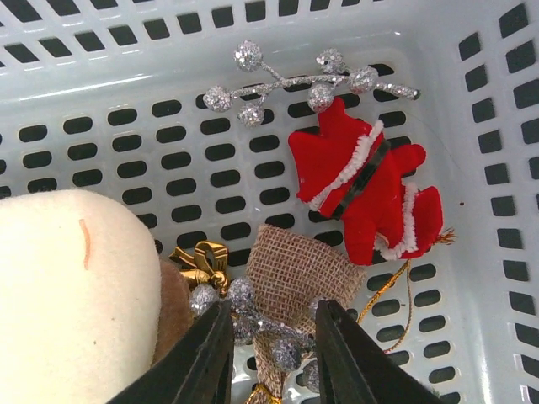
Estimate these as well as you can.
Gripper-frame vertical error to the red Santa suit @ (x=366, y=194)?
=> 1.1 inches up
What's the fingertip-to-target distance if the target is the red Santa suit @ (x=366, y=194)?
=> 1.9 inches
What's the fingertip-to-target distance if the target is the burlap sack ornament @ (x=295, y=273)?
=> 0.6 inches
